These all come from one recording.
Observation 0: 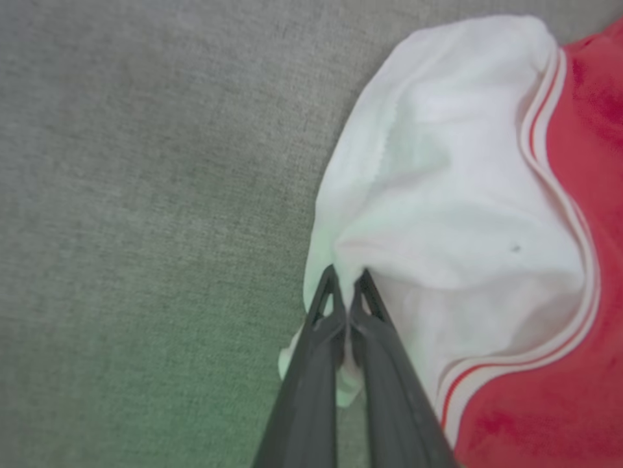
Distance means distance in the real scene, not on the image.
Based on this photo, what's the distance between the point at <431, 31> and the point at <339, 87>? Just about 4 cm.
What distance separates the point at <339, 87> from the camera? Somewhere near 11 cm.
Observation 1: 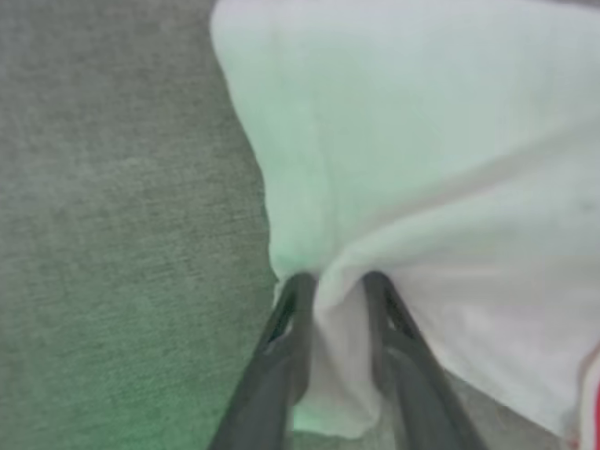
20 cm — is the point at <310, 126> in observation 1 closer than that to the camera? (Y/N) Y
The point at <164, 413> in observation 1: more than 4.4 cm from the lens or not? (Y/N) Y
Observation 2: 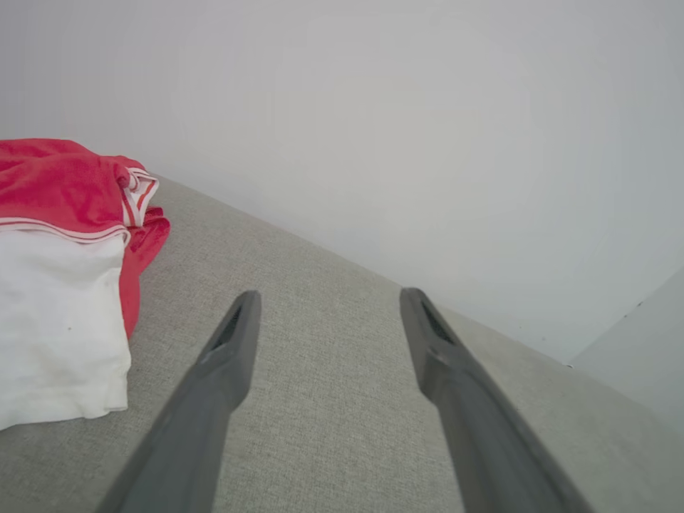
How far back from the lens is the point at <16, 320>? The depth is 17 cm.
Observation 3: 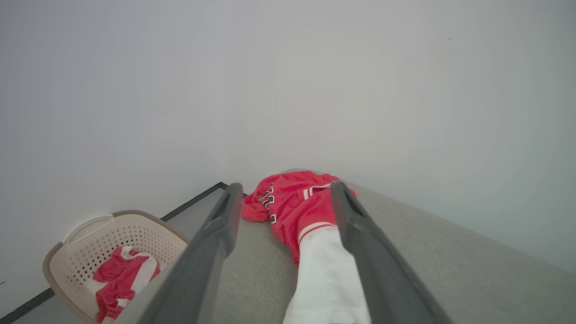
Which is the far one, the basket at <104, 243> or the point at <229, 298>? That would be the basket at <104, 243>.
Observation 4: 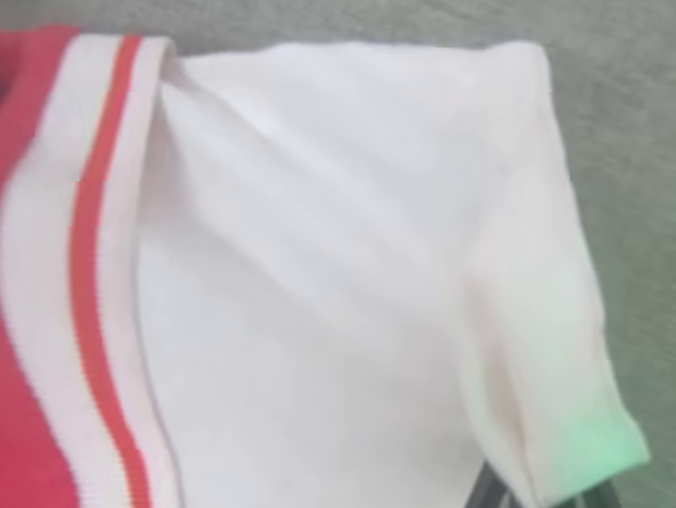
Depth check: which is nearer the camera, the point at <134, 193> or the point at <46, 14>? I'd say the point at <134, 193>.
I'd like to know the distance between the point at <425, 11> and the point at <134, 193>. 8 cm
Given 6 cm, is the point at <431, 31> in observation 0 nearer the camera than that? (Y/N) N
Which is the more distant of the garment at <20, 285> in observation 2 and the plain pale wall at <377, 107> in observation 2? The plain pale wall, by depth.
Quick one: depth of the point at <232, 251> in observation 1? 10 cm or so.
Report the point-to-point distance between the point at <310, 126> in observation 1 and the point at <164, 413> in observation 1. ~8 cm
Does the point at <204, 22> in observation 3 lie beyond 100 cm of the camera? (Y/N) N
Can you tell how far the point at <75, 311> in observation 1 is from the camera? I'd estimate 9 cm.
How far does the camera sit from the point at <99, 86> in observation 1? Roughly 9 cm from the viewpoint.
